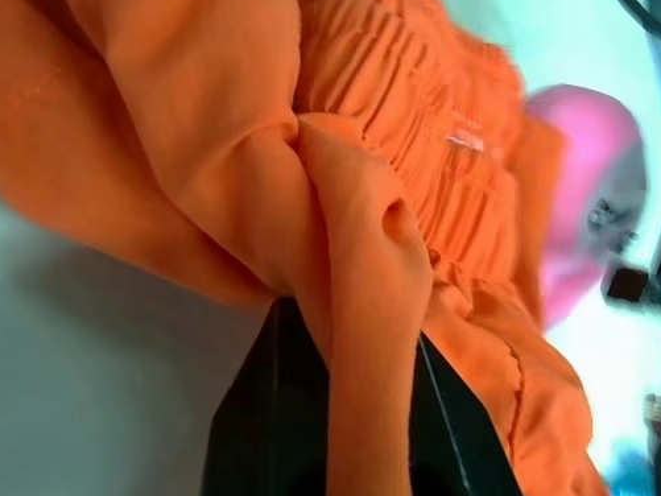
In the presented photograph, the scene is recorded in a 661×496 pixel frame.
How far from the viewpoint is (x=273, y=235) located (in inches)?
2.70

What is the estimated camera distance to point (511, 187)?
0.145 m

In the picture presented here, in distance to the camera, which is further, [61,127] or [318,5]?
[318,5]

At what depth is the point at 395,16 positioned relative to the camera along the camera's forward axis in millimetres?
106

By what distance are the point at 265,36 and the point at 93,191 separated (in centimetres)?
3.6

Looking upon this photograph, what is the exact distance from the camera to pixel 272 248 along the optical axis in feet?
0.227

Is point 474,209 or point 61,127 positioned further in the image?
point 474,209

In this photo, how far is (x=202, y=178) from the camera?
7.2 cm

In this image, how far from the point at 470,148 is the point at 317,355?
97 mm

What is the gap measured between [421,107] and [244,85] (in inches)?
1.93

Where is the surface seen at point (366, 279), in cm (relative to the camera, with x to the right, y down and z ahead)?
(0.4, 0.4, 6.0)

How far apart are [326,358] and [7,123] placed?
2.36 inches

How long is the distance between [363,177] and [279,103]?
2.0 cm

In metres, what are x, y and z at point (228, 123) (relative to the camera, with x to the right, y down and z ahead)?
(-0.014, -0.017, 0.072)

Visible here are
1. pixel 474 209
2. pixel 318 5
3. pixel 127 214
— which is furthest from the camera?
pixel 474 209

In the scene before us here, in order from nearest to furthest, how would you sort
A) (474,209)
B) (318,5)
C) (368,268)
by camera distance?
(368,268) → (318,5) → (474,209)

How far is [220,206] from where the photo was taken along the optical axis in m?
0.073

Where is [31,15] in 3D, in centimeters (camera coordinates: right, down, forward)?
(-4.6, -3.6, 7.7)

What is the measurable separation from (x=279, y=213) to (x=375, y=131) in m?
0.039

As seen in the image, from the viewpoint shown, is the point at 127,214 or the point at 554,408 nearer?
the point at 127,214

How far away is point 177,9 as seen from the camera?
0.242 ft

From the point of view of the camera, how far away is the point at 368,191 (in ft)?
0.214

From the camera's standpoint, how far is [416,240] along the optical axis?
0.068 m
